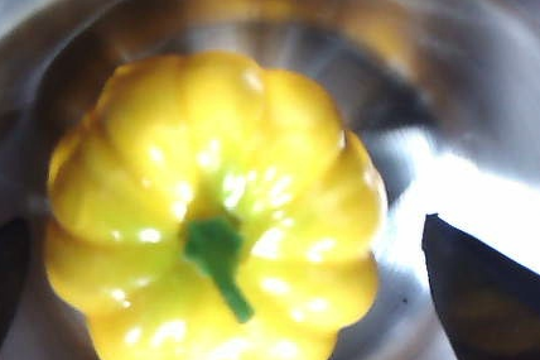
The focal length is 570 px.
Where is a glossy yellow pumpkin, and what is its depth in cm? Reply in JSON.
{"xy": [213, 288], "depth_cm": 11.5}
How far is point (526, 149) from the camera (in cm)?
14.0
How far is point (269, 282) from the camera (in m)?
0.114
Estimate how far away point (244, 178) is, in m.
0.112
